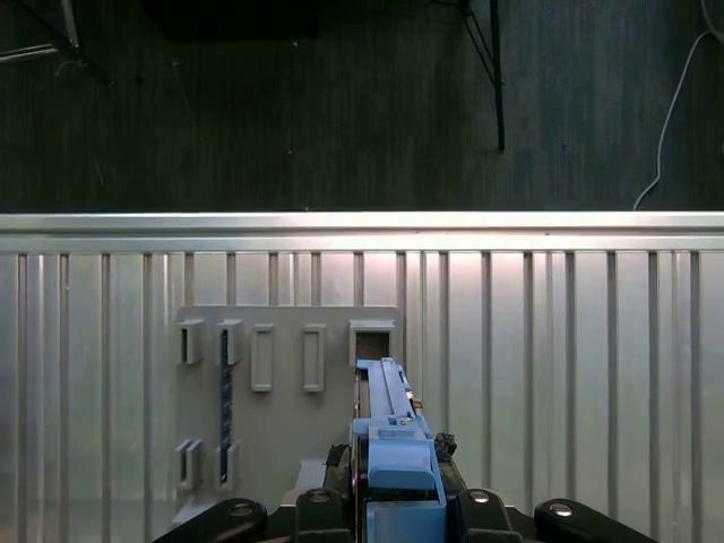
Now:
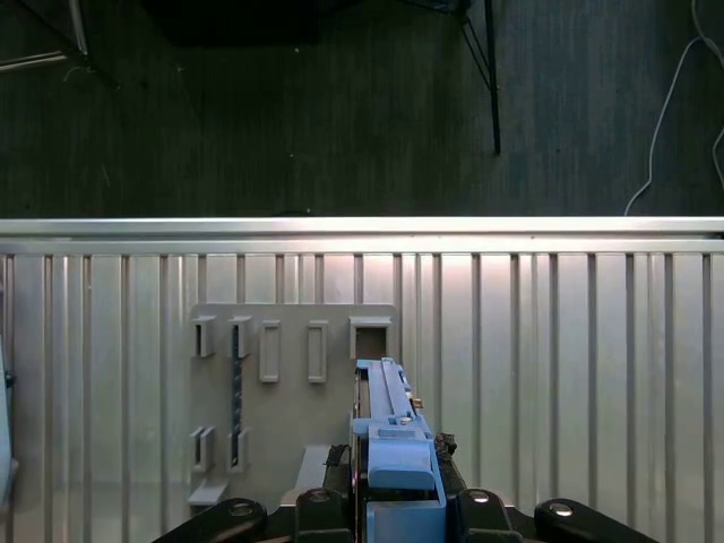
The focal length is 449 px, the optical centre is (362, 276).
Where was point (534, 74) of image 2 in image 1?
[539, 68]
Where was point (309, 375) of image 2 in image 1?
[305, 383]
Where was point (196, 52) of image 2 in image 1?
[191, 46]
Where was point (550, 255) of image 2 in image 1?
[566, 253]
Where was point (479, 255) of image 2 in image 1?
[489, 252]
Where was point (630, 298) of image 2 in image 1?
[653, 299]
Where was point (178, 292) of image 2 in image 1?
[163, 293]
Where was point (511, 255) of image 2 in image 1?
[524, 252]
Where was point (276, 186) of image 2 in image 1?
[274, 183]
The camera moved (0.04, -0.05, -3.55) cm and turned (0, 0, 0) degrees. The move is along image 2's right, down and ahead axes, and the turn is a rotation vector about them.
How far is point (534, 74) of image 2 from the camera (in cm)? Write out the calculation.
Same point in image 1: (539, 68)
Lens distortion: small
Without the rotation = (539, 68) rotated by (0, 0, 0) degrees = (539, 68)
Shift in y = 68 - 74 = -6 px, too small to triangulate
Depth by eye: about 129.4 cm
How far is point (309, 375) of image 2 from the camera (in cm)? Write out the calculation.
Same point in image 1: (305, 383)
Lens distortion: small
Without the rotation = (305, 383) rotated by (0, 0, 0) degrees = (305, 383)
Shift in y = 383 - 375 = 8 px, too small to triangulate
Depth by eye: about 43.7 cm
